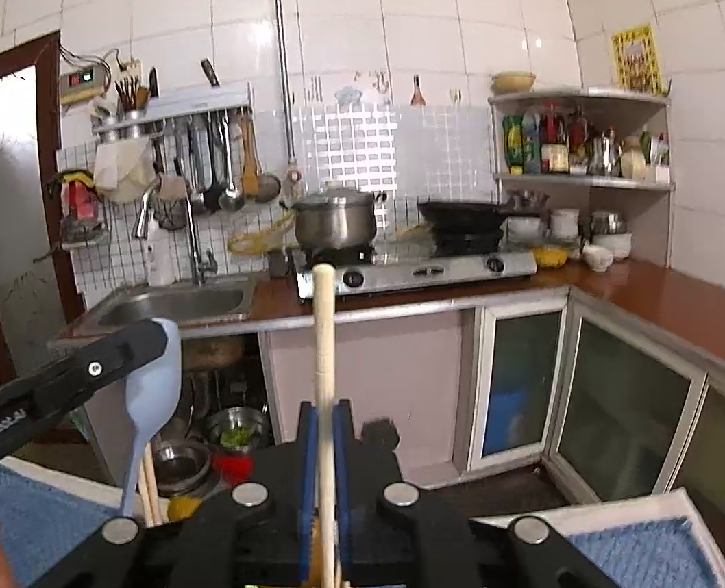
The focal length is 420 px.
**Question:** What is the depth value of pixel (652, 109) (mm)?
**Answer:** 1195 mm or so.

**Question:** What is the depth value of pixel (671, 402) (mm)?
**Answer:** 768 mm or so.

**Question:** What is the depth value of pixel (38, 345) (mm)?
**Answer:** 1494 mm or so.

**Question:** What is the depth value of pixel (576, 126) (mm)?
**Answer:** 1437 mm or so.

**Question:** What is the depth value of pixel (564, 340) (mm)?
**Answer:** 1198 mm or so.

**Question:** What is the depth value of pixel (117, 341) (mm)?
**Answer:** 154 mm or so.

**Question:** In this image, is pixel (108, 110) over 900 mm away from the camera? True or false?
**Answer:** true

